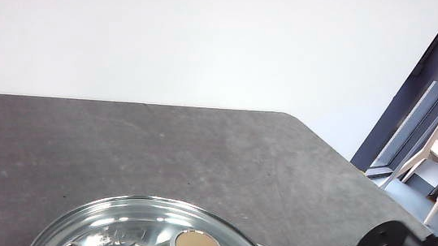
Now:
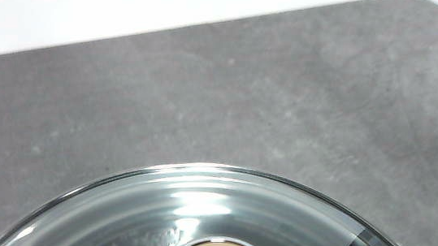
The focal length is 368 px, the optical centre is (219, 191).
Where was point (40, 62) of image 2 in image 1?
[3, 106]
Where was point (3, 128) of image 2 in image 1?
out of view
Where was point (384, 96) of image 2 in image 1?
[266, 178]
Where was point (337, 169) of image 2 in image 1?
[233, 220]
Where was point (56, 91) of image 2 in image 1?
[18, 131]
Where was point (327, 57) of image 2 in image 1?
[230, 145]
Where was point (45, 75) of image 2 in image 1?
[8, 117]
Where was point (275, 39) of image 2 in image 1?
[194, 125]
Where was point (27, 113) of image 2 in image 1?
out of view
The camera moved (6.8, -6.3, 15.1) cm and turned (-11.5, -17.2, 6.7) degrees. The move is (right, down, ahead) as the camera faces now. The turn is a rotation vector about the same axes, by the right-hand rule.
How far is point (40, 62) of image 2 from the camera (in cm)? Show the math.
Same point in image 1: (3, 106)
Lens distortion: small
Corrected for the turn = (3, 106) rotated by (11.5, 17.2, -6.7) degrees = (113, 58)
Disparity in x = 113 - 40 = 73 px
Pixels from centre = 113 - 219 = -106 px
Depth = (focal length * move right - pixels from centre * move ahead) / disparity = (368 * 6.8 - (-106) * 15.1) / 73 = (2502.4 - (-1600.6)) / 73 = 4103 / 73 = 56.2 cm
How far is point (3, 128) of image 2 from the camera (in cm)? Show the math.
Same point in image 1: out of view, so can't triangulate
Depth by eye ~ 46.3 cm
